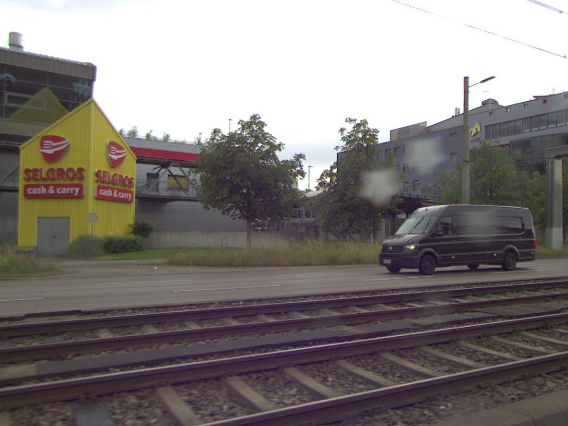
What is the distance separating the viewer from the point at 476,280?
1212 cm

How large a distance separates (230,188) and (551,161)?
23602 millimetres

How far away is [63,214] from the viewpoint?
28.8m

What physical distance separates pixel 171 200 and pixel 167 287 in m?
39.2

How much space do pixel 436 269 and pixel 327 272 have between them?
4.10 metres

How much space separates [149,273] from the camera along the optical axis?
669 inches

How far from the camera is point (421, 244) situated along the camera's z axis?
17.2 metres

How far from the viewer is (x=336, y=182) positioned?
28.2 meters

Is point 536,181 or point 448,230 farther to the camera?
point 536,181

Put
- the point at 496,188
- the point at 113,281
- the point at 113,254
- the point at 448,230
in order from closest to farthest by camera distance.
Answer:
the point at 113,281 → the point at 448,230 → the point at 113,254 → the point at 496,188

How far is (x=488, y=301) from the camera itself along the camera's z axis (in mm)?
8982

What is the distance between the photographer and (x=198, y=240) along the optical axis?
34664mm

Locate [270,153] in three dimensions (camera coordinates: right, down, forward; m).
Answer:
(-0.69, -3.03, 25.04)

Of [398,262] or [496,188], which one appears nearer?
[398,262]

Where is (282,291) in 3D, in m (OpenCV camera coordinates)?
(-0.04, 1.70, 10.65)

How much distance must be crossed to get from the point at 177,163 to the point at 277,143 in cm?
2003

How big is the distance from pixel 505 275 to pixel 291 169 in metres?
13.8

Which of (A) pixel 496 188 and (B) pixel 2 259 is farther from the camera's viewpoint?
(A) pixel 496 188

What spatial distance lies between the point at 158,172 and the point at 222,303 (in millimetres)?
35846

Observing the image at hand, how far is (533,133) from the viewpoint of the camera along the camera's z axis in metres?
69.5

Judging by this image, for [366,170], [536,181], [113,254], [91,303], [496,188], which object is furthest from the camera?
[536,181]

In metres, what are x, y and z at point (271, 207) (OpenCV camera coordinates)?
(-0.62, -0.23, 24.16)

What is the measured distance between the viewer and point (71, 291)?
11545mm
